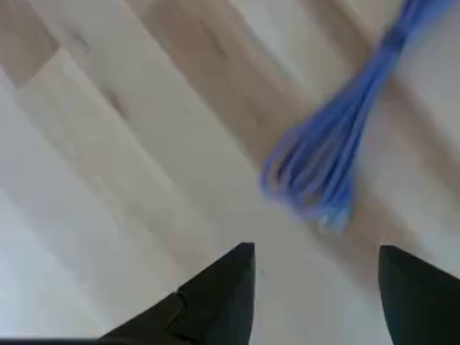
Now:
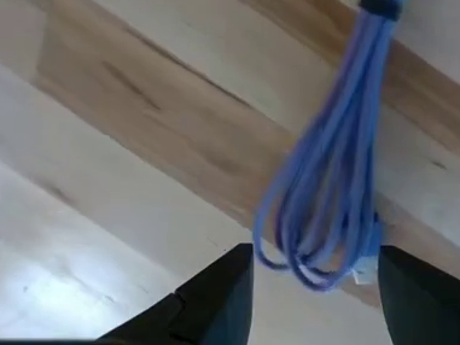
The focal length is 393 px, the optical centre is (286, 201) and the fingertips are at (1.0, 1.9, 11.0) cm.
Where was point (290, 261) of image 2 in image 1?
[284, 191]
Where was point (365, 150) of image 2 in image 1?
[358, 128]
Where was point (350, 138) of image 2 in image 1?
[350, 119]
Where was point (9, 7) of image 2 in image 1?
out of view
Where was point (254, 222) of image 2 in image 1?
[264, 162]
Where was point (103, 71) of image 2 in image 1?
[198, 27]
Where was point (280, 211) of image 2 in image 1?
[287, 157]
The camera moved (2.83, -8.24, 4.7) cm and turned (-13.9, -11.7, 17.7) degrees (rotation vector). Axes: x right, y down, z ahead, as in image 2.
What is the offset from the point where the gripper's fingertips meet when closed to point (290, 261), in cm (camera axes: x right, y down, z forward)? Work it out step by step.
Same point in image 1: (284, 191)
Lens distortion: small
With the camera's turn undone = (284, 191) rotated by (13.9, 11.7, -17.7) degrees = (347, 81)
Disparity in y = 81 − 261 = -180 px
Pixels from centre = 81 − 201 = -120 px
Depth = (focal length × move down − pixels from centre × move ahead) / disparity = (393 × (-8.24) − (-120) × 4.7) / (-180) = (-3238.32 − (-564)) / (-180) = -2674.32 / (-180) = 14.9 cm
Right of the camera = (x − centre x) × depth / focal length = (290 − 286) × 14.9 / 393 = 0.2 cm
Down from the camera = (y − centre y) × depth / focal length = (261 − 201) × 14.9 / 393 = 2.3 cm
From the fingertips = (right, down, depth) − fingertips = (0.2, 2.3, 14.9) − (1.0, 1.9, 11.0) = (-0.8, 0.4, 3.9) cm
Between the fingers? no
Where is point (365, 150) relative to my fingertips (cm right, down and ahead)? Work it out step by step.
Same point in image 1: (358, 128)
Lens distortion: small
With the camera's turn undone = (358, 128) rotated by (13.9, 11.7, -17.7) degrees = (409, -19)
Disparity in y = -19 − 150 = -169 px
Pixels from centre = -19 − 201 = -220 px
Depth = (focal length × move down − pixels from centre × move ahead) / disparity = (393 × (-8.24) − (-220) × 4.7) / (-169) = (-3238.32 − (-1034)) / (-169) = -2204.32 / (-169) = 13.0 cm
Right of the camera = (x − centre x) × depth / focal length = (365 − 286) × 13.0 / 393 = 2.6 cm
Down from the camera = (y − centre y) × depth / focal length = (150 − 201) × 13.0 / 393 = -1.7 cm
From the fingertips = (right, down, depth) − fingertips = (2.6, -1.7, 13.0) − (1.0, 1.9, 11.0) = (1.6, -3.6, 2.0) cm
Between the fingers? no
